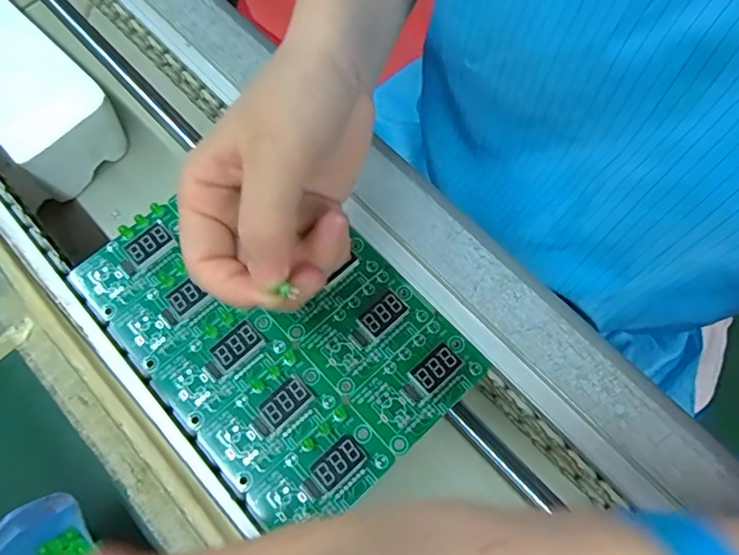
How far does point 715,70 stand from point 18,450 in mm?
323

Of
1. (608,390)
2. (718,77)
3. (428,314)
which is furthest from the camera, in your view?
(428,314)

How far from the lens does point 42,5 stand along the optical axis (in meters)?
0.49

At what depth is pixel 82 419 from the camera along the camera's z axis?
0.25 meters

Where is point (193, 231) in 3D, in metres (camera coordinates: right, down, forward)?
(-0.071, -0.019, 0.223)

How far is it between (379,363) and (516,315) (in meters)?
0.07

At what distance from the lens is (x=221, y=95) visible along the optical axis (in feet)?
1.09

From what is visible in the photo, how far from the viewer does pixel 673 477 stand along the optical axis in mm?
242

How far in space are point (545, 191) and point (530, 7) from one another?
0.09 meters

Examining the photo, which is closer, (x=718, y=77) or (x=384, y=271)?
(x=718, y=77)

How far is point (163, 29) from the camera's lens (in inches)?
13.52

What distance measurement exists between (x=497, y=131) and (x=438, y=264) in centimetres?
7.7

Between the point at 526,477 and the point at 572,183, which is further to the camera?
the point at 526,477

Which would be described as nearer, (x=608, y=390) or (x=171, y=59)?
(x=608, y=390)

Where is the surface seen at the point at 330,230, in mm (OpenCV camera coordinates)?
(-16, -19, 222)

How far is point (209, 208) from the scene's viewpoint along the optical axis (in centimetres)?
22.2

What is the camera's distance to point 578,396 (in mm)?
257

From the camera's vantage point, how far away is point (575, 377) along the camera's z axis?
26.0 centimetres

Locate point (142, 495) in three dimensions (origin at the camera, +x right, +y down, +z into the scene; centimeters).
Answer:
(-9.8, 9.4, 23.9)

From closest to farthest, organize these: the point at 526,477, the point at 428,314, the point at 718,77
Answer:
the point at 718,77 → the point at 428,314 → the point at 526,477

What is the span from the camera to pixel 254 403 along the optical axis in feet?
0.88

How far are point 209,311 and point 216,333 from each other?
0.041 feet

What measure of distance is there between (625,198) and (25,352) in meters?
0.28
